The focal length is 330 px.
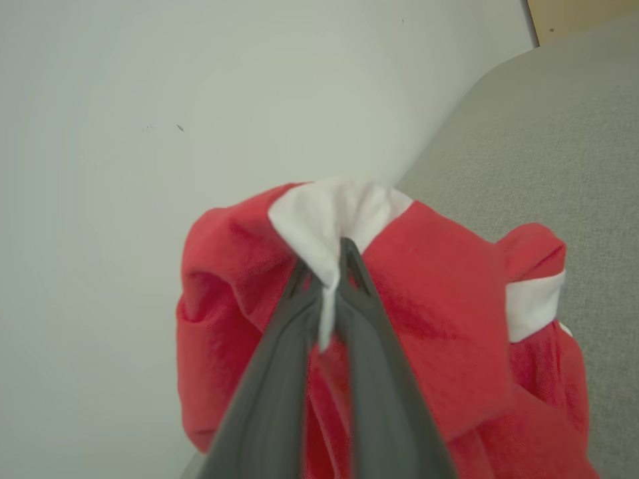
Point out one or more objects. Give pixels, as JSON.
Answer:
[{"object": "red garment", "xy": [418, 287]}, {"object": "grey seat", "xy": [632, 200]}]

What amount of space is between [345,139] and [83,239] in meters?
0.340

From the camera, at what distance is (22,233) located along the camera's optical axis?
256 millimetres

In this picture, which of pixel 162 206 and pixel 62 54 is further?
pixel 162 206

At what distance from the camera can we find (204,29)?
33.0cm

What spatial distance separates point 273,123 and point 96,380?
0.333 meters

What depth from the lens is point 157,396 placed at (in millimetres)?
351

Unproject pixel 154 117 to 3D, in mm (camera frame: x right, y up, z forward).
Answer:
(-158, 117, 312)

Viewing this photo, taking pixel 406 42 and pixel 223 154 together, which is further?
pixel 406 42

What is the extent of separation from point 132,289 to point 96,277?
0.035 meters

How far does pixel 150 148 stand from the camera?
0.314 m

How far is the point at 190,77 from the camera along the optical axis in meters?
0.329

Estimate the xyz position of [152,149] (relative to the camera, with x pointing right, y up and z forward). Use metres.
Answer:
(-0.162, 0.087, 0.315)

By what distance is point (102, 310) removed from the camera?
1.005ft

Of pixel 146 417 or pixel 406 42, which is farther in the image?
pixel 406 42

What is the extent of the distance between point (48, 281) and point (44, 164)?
9.9 cm

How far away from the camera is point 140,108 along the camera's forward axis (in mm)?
301

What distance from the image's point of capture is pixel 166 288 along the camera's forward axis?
1.129 ft
